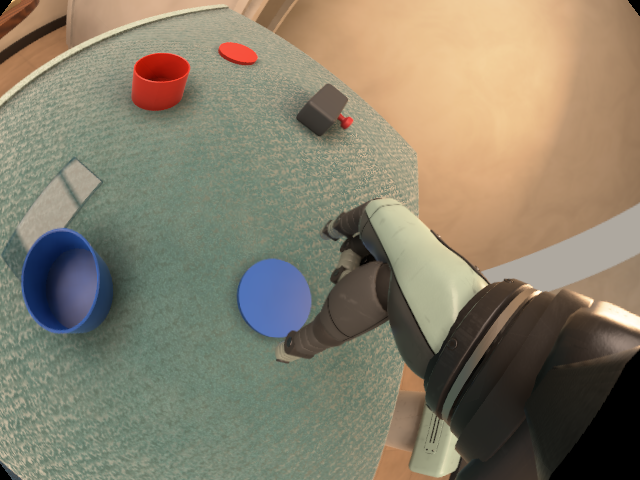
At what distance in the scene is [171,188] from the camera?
217 millimetres

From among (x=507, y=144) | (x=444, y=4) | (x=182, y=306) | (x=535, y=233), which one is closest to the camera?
(x=182, y=306)

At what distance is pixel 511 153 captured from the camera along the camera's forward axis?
43.24 inches

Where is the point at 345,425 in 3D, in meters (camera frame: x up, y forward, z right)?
(-0.238, 0.235, 0.033)

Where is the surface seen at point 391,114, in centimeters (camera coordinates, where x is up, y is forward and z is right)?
(75.8, 123.7, 43.2)

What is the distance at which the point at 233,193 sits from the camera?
0.262 m

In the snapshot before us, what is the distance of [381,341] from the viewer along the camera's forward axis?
31.9 centimetres

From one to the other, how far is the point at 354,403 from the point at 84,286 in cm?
33.3

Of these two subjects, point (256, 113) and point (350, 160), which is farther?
point (350, 160)

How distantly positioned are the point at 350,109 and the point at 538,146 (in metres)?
1.430

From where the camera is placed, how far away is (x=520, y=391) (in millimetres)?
30

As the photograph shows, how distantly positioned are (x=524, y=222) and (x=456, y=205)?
681mm

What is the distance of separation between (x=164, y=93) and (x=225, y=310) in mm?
273

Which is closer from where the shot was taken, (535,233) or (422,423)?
(422,423)

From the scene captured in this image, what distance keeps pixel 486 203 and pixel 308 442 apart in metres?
1.880

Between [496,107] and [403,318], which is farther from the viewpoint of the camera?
[496,107]

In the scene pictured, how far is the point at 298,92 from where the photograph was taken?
418 millimetres

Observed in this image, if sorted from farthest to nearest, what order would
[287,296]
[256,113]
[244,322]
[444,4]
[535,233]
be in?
[535,233] > [444,4] > [256,113] > [287,296] > [244,322]

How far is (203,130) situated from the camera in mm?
263

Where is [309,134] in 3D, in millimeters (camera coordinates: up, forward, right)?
(185, 385, -18)

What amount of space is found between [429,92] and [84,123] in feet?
4.730

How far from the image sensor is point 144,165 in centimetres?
20.3

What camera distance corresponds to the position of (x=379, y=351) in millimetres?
310
